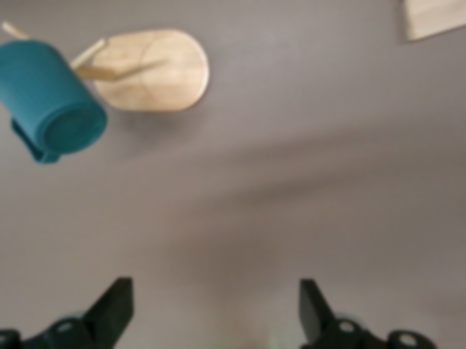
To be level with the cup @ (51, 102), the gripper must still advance 4.5 inches.
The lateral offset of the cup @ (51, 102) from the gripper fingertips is 6.5 inches left.
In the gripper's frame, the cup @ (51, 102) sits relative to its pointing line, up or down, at 4.9 inches up.
